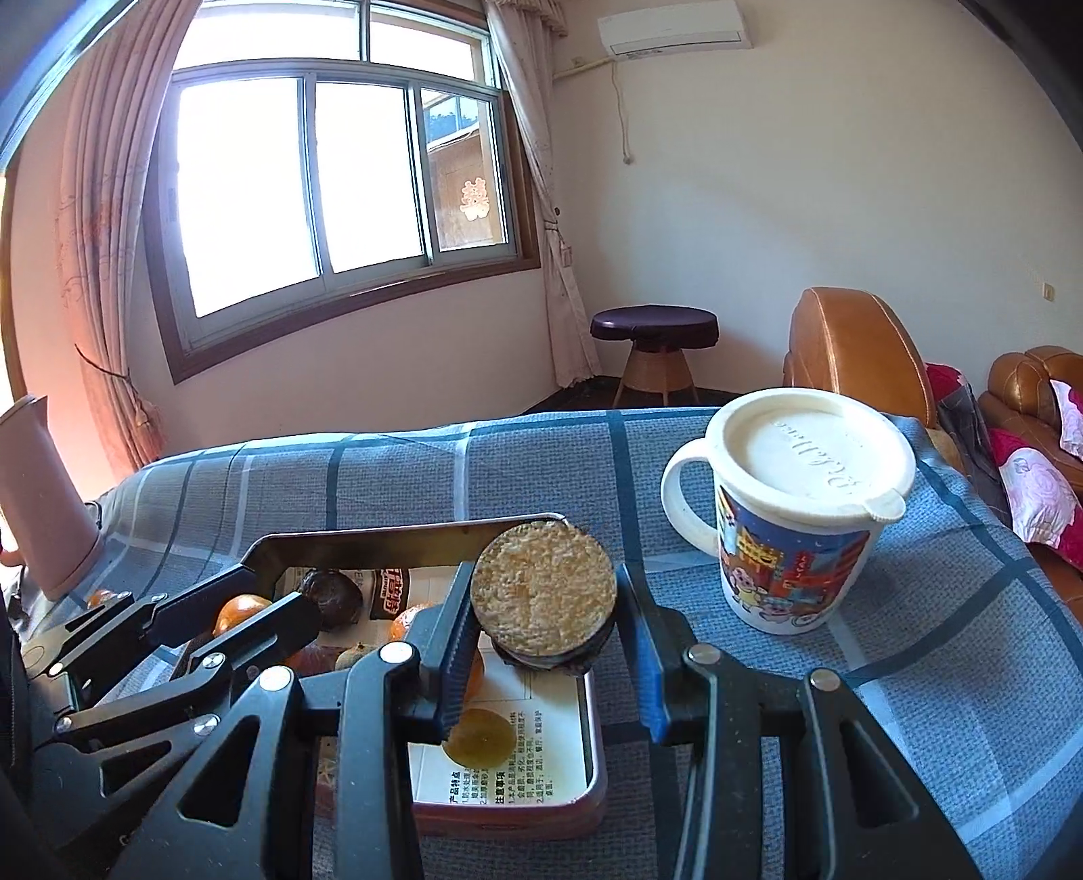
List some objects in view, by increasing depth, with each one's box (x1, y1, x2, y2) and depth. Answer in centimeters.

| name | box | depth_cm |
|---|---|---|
| white lidded mug | [661, 388, 915, 634] | 14.3 |
| rectangular metal tray | [242, 513, 606, 839] | 22.8 |
| brown leather sofa | [783, 287, 963, 471] | 79.1 |
| dark round stool | [590, 305, 719, 408] | 183.0 |

